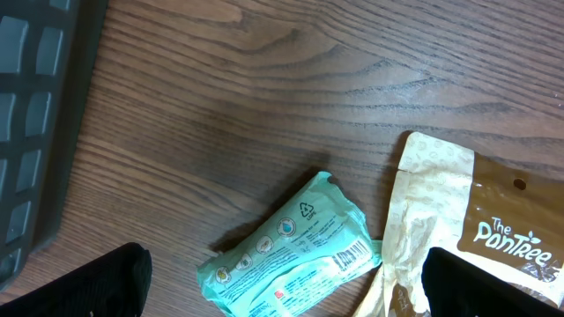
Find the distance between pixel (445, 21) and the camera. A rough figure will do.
Roughly 18 cm.
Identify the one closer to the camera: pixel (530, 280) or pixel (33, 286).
Pixel (530, 280).
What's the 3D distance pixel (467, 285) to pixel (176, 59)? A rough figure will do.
Roughly 21 cm.
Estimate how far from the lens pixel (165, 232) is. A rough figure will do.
Roughly 23 cm.
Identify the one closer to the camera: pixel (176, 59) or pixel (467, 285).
Pixel (467, 285).
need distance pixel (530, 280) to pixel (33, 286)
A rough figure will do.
Roughly 39 cm.
